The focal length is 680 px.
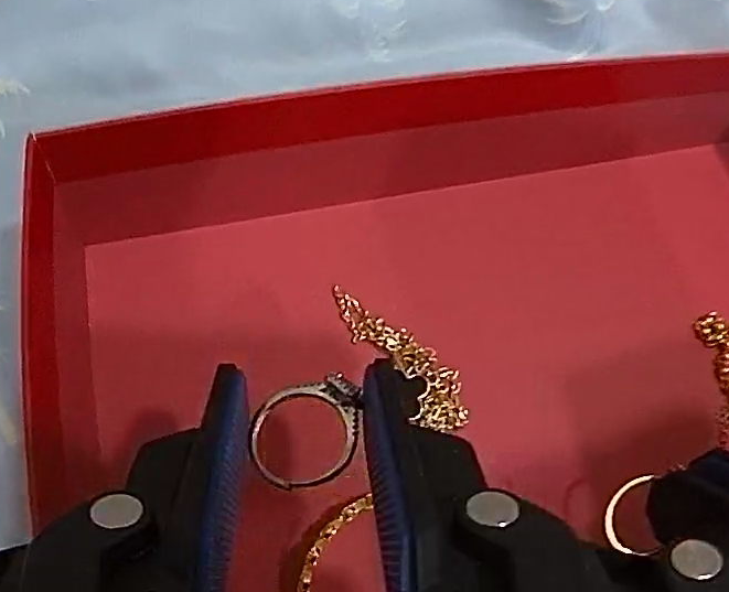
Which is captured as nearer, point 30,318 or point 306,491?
point 30,318

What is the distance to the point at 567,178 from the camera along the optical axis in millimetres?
211

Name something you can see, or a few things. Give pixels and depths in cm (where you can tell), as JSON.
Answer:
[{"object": "open red box", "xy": [413, 108], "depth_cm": 17.0}, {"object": "small gold ring", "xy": [628, 516]}, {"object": "black clover", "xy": [414, 396]}, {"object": "silver ring", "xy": [302, 433]}]

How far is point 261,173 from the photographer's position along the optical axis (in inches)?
6.92

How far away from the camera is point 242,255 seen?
0.611 ft

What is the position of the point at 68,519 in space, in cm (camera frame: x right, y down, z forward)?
(-3.5, 2.9, 7.4)

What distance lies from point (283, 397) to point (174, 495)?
8.4 centimetres

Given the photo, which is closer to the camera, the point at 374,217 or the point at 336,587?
the point at 336,587

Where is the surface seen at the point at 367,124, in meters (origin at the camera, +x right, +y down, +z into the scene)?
(0.001, -0.044, 0.170)

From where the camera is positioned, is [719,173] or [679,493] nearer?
[679,493]

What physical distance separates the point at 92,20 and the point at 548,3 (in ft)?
0.556

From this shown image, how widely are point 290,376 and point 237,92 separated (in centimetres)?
10.5

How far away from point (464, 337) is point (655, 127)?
9.9cm

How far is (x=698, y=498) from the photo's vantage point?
0.132 m

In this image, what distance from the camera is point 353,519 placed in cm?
15.7

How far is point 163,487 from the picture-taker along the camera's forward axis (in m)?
0.086

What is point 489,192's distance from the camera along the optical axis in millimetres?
205

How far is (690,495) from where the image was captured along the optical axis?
0.134m
